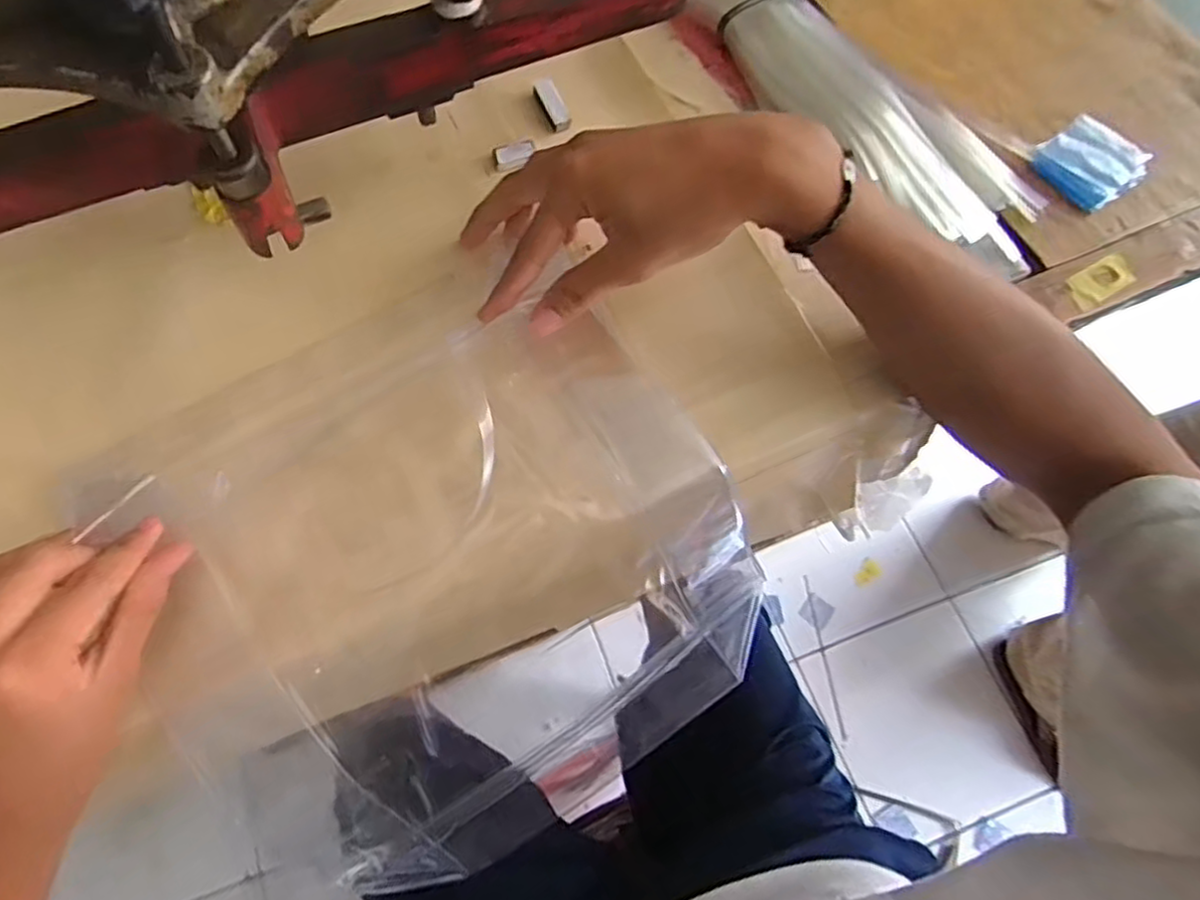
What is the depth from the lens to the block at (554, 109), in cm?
41.7
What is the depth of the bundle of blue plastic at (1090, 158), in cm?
39.9
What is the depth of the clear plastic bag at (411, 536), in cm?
34.8
